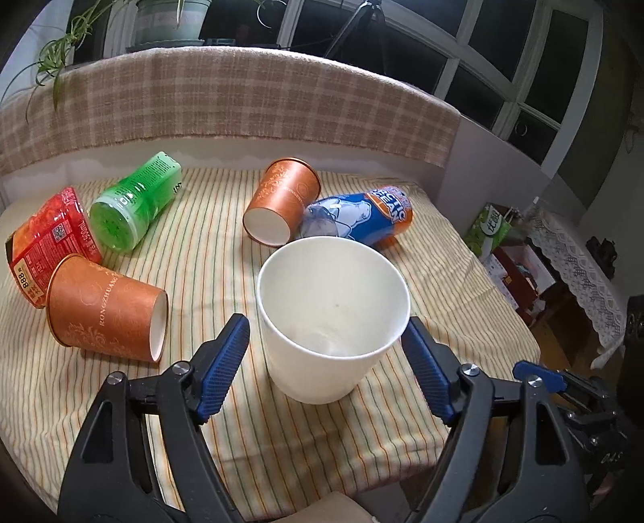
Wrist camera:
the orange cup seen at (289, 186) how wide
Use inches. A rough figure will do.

2in.

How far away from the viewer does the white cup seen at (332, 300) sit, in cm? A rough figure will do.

16cm.

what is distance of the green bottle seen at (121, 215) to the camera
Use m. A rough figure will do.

0.16m.

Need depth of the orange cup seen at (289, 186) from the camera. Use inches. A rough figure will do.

10in.

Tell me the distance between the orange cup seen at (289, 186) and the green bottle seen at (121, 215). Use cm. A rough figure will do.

17cm.

